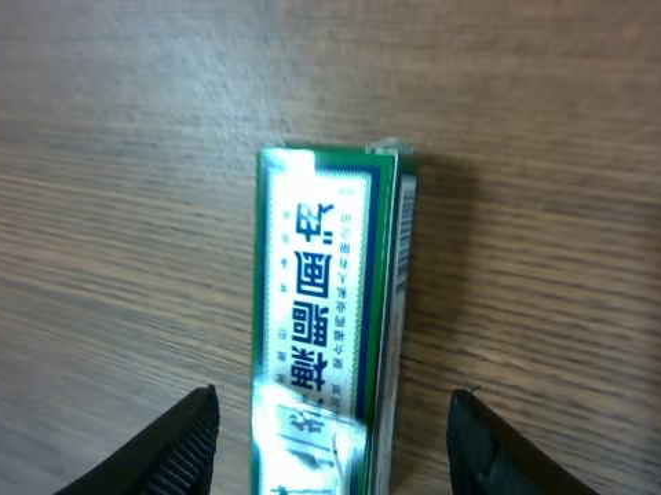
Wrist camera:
Measured only along the gripper's pointing direction, how far away from the fingertips is the box near column 333, row 191? Answer in a sentence.
=> It's 1.3 cm.
Please state the horizontal and vertical adjustment that aligns the gripper's axis with the box near column 333, row 191. Answer in a sentence.
=> Adjust 0.1 cm to the right and 4.4 cm up.
